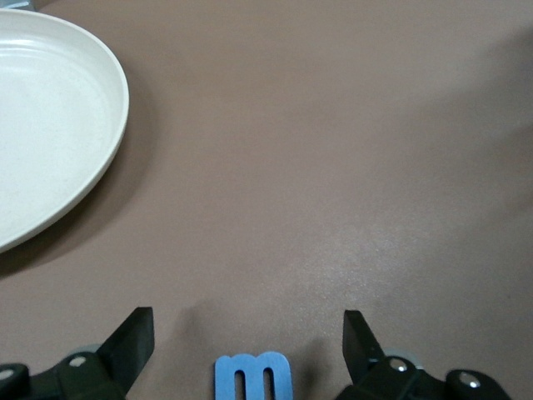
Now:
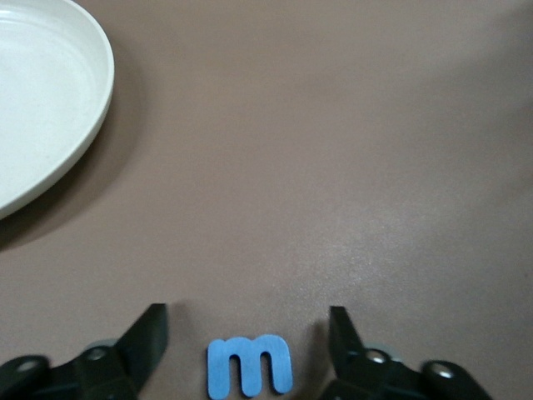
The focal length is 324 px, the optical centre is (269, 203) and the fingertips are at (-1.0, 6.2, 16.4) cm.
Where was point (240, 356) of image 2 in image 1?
[245, 372]
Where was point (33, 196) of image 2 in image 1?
[55, 220]
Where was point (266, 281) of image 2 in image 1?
[269, 300]
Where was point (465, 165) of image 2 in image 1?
[455, 191]
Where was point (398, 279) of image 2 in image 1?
[391, 300]
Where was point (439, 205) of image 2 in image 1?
[430, 230]
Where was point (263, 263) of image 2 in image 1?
[266, 283]
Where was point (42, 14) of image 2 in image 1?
[60, 43]
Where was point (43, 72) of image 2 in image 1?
[60, 98]
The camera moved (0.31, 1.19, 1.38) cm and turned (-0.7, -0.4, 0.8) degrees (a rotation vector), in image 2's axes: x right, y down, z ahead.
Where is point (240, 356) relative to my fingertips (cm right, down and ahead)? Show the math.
Match in image 1: (245, 372)
Lens distortion: small
With the camera's turn undone = (245, 372) rotated by (0.7, 0.4, -0.8) degrees = (250, 367)
Disparity in y = 367 − 356 = 11 px
Pixels from centre = 367 − 203 = 164 px
Depth = (focal length × move down − pixels from centre × move ahead) ÷ disparity = (324 × 1.19 − 164 × 1.38) ÷ 11 = (385.56 − 226.32) ÷ 11 = 159.24 ÷ 11 = 14.5 cm
Right of the camera = (x − centre x) × depth ÷ focal length = (240 − 269) × 14.5 ÷ 324 = -1.3 cm
Down from the camera = (y − centre y) × depth ÷ focal length = (356 − 203) × 14.5 ÷ 324 = 6.8 cm
Offset = (right, down, depth) − fingertips = (-1.3, 6.8, 14.5) − (-1.0, 6.2, 16.4) = (-0.3, 0.6, -1.9) cm
Is that point where the fingertips would close? yes
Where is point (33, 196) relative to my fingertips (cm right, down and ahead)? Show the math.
Match in image 1: (55, 220)
Lens distortion: small
With the camera's turn undone = (55, 220) rotated by (0.7, 0.4, -0.8) degrees = (59, 219)
Disparity in x = 59 − 33 = 26 px
Pixels from centre = 59 − 269 = -210 px
Depth = (focal length × move right − pixels from centre × move ahead) ÷ disparity = (324 × 0.31 − (-210) × 1.38) ÷ 26 = (100.44 − (-289.8)) ÷ 26 = 390.24 ÷ 26 = 15.0 cm
Right of the camera = (x − centre x) × depth ÷ focal length = (33 − 269) × 15.0 ÷ 324 = -10.9 cm
Down from the camera = (y − centre y) × depth ÷ focal length = (196 − 203) × 15.0 ÷ 324 = -0.3 cm
Offset = (right, down, depth) − fingertips = (-10.9, -0.3, 15.0) − (-1.0, 6.2, 16.4) = (-9.9, -6.5, -1.4) cm
Is that point where the fingertips would close? no
